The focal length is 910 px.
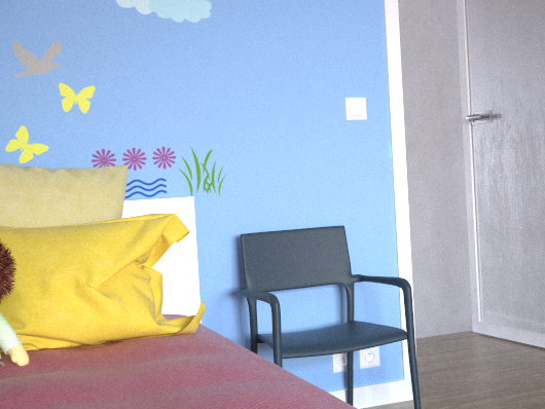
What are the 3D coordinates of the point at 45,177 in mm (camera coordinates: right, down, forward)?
(-642, -78, 2685)

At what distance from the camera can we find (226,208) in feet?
10.3

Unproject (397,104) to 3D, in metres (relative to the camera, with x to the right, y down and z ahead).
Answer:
(0.46, -0.37, 3.32)

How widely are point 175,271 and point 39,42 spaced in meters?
0.84

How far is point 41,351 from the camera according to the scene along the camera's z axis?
2.22 metres

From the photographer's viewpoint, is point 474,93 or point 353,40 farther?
point 474,93

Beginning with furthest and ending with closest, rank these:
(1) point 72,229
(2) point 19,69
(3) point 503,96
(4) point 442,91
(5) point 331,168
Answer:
(4) point 442,91 → (3) point 503,96 → (5) point 331,168 → (2) point 19,69 → (1) point 72,229

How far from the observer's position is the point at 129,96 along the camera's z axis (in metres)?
3.03

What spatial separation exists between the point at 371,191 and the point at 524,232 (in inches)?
46.2

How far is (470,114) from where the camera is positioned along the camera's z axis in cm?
448

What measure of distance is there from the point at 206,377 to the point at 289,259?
1.30 meters

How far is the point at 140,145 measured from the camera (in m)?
3.04

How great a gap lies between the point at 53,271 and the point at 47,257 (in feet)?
0.15

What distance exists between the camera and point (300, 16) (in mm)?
3212

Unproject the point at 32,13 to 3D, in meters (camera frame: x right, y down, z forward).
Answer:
(-0.74, -0.59, 2.93)

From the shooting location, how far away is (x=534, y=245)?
4085 mm

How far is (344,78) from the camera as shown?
327 centimetres

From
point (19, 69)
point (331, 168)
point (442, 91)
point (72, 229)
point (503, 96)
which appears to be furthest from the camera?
point (442, 91)

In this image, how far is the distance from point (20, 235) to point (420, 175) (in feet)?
11.3

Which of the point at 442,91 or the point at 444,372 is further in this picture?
the point at 442,91

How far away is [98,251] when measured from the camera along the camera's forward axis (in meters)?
2.34

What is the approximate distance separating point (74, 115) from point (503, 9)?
2.18 metres

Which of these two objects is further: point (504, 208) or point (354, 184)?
point (504, 208)
